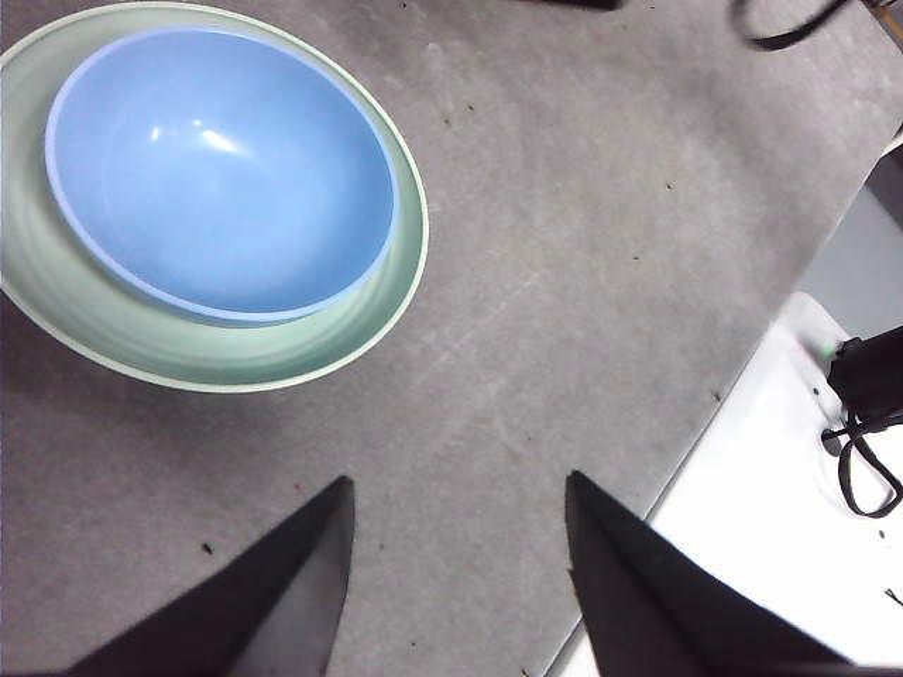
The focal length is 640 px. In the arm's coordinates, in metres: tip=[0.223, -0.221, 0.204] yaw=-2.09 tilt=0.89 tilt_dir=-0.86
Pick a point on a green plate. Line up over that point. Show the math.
Green plate: pixel (54, 281)
Going straight down, the gripper lands at: (297, 588)
Offset right in the picture ≈ -0.116 m
Offset up in the picture ≈ 0.112 m
Picture right, in the arm's axes = (cos(yaw), sin(yaw)) = (cos(-2.09), sin(-2.09)) = (-0.496, -0.868)
Picture up, in the arm's axes = (-sin(yaw), cos(yaw)) = (0.868, -0.496)
Move = offset right × picture right + offset up × picture up = -0.116 × (-0.496, -0.868) + 0.112 × (0.868, -0.496) = (0.155, 0.045) m
Target = tip + move = (0.223, -0.221) + (0.155, 0.045) = (0.378, -0.176) m
Distance to move = √(0.155² + 0.045²) = 0.161 m
Lined up before the move (within 0.02 m)? 0.161 ≥ 0.02, so no
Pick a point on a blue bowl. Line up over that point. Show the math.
Blue bowl: pixel (217, 169)
Going straight down, the gripper lands at: (297, 588)
Offset right in the picture ≈ -0.065 m
Offset up in the picture ≈ 0.196 m
Picture right, in the arm's axes = (cos(yaw), sin(yaw)) = (cos(-2.09), sin(-2.09)) = (-0.496, -0.868)
Picture up, in the arm's axes = (-sin(yaw), cos(yaw)) = (0.868, -0.496)
Move = offset right × picture right + offset up × picture up = -0.065 × (-0.496, -0.868) + 0.196 × (0.868, -0.496) = (0.202, -0.041) m
Target = tip + move = (0.223, -0.221) + (0.202, -0.041) = (0.425, -0.262) m
Distance to move = √(0.202² + (-0.041)²) = 0.206 m
Lined up before the move (within 0.02 m)? 0.206 ≥ 0.02, so no
